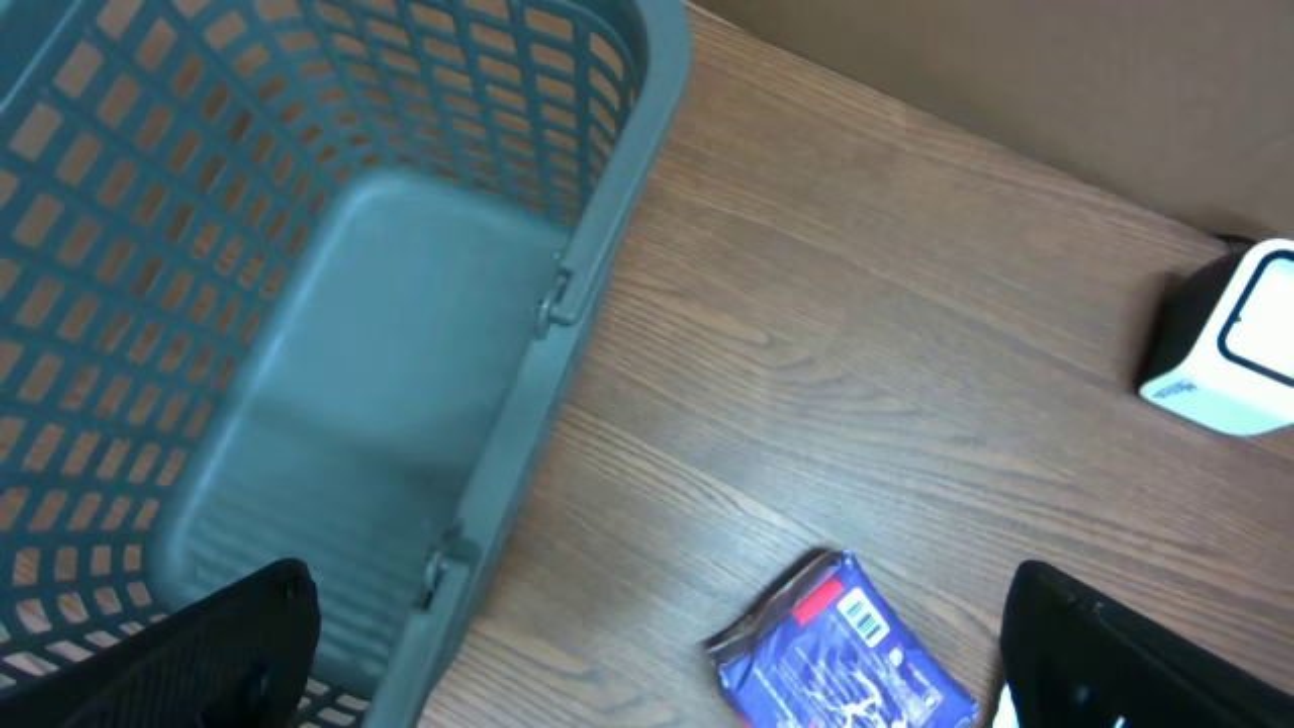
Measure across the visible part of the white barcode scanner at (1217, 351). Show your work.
True span: about 12.9 cm
Endpoints: (1217, 261), (1217, 429)
Span in the image = 429 - 261 = 168 px
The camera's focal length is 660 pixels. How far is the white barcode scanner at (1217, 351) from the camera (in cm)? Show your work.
Distance = focal length * true span / span in the image = 660 * 12.9 / 168 = 50.7 cm
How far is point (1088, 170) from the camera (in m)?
0.563
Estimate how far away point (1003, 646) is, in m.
0.086
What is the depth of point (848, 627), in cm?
41.8
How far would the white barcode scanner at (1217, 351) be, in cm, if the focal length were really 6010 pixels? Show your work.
Distance = focal length * true span / span in the image = 6010 * 12.9 / 168 = 461.5 cm
